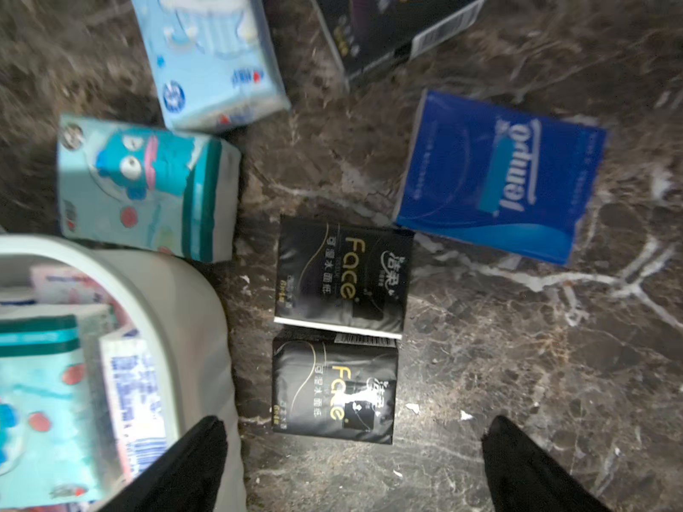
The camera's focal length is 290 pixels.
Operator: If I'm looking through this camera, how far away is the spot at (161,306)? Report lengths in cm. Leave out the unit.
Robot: 11.0
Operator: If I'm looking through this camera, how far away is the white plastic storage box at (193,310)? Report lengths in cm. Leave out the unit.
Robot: 12.7
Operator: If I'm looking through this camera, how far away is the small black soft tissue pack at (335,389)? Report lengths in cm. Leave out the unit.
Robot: 14.1
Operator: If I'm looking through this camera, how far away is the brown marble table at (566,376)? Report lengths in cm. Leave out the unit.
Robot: 14.9
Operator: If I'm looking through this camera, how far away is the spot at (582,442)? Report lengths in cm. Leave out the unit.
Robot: 15.2
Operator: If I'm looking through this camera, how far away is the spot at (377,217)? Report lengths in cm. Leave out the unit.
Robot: 15.1
